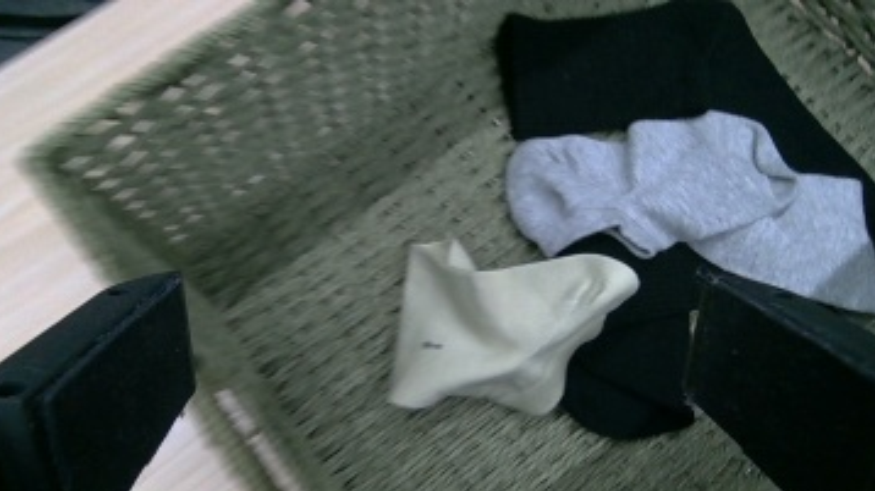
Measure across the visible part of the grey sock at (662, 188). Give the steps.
True span ~ 18.1 cm
Endpoints: (510, 161), (866, 225)
Span in pixels = sqrt((866 - 510)**2 + (225 - 161)**2) = 362 px
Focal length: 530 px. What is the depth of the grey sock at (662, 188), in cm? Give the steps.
Distance = focal length * true span / span in pixels = 530 * 18.1 / 362 = 26.5 cm
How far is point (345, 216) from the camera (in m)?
0.28
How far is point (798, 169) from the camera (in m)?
0.28
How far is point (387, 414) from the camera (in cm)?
26.0
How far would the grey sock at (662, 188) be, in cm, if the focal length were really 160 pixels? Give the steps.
Distance = focal length * true span / span in pixels = 160 * 18.1 / 362 = 8.0 cm
